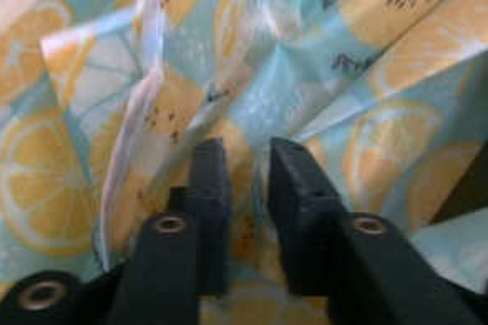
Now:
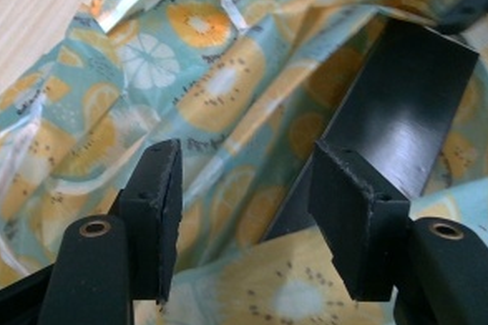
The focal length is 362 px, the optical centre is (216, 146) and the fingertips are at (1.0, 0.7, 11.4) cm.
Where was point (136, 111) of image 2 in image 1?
[268, 9]
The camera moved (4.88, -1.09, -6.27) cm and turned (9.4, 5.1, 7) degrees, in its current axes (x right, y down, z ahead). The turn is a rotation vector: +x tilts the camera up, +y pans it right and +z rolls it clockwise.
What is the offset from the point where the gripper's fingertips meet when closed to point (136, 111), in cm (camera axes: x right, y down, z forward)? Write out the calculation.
Match in image 1: (268, 9)
Lens distortion: small
Without the rotation = (268, 9) rotated by (-9.4, -5.1, -7) degrees = (221, 71)
Parallax in x = 221 - 136 = 85 px
Pixels from centre = 221 - 216 = 5 px
Depth = (focal length · move right - pixels from centre · move ahead) / parallax = (362 · 4.88 - 5 · (-6.27)) / 85 = (1766.56 - (-31.35)) / 85 = 1797.91 / 85 = 21.2 cm
Right of the camera = (x - centre x) · depth / focal length = (136 - 216) · 21.2 / 362 = -4.7 cm
Down from the camera = (y - centre y) · depth / focal length = (111 - 146) · 21.2 / 362 = -2.0 cm
Offset = (right, down, depth) - fingertips = (-4.7, -2.0, 21.2) - (1.0, 0.7, 11.4) = (-5.7, -2.7, 9.8) cm
Between the fingers? no
